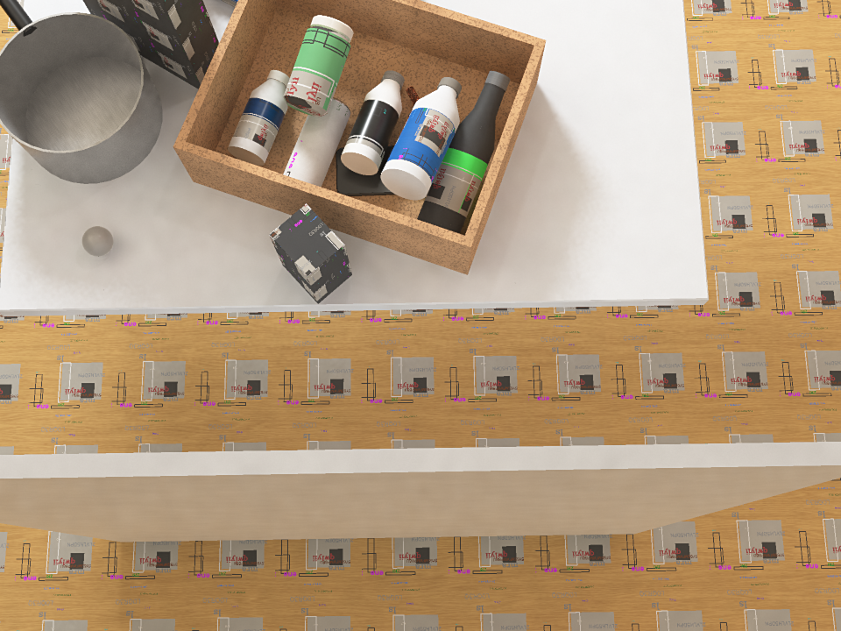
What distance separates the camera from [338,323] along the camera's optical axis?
7.001 ft

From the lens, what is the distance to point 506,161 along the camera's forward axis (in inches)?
56.73

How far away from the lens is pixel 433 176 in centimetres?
135.2

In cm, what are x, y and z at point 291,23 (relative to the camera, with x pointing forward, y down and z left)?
(153.3, -41.8, 18.5)

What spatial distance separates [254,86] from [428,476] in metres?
0.771

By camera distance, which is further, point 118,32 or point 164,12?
point 118,32

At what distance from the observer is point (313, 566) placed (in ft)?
6.619

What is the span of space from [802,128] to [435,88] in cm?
106.0

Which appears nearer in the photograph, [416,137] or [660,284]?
[416,137]

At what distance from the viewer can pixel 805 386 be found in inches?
82.46

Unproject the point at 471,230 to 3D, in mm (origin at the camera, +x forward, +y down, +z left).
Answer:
(1330, -105, -64)

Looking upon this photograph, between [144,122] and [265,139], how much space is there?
0.160m

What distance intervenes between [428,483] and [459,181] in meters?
0.511

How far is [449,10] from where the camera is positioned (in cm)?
140.5

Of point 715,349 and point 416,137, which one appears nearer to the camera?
point 416,137

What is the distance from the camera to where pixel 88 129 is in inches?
58.80

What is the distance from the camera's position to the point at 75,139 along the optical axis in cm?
149.0
